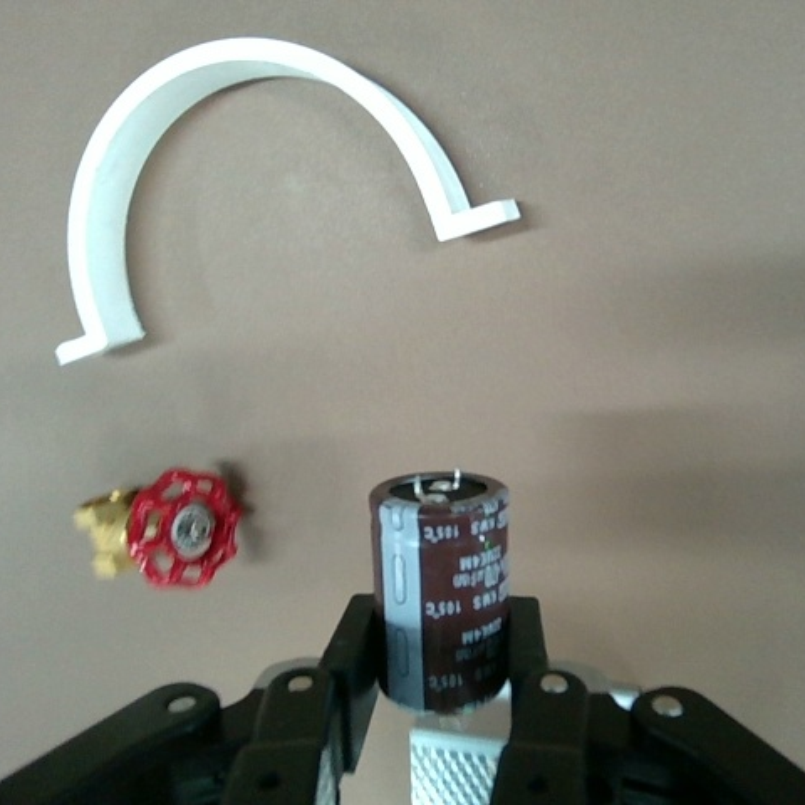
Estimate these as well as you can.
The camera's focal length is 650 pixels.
Judging by eye, the white curved clip is 23.1 centimetres from the camera.
Judging by eye, the red-handled brass valve is 26.4 centimetres from the camera.
Judging by eye, the brown electrolytic capacitor is 12.8 centimetres from the camera.
Tip to tip, the brown electrolytic capacitor measures about 5.0 centimetres.
The real-world width of the brown electrolytic capacitor is close to 2.8 centimetres.
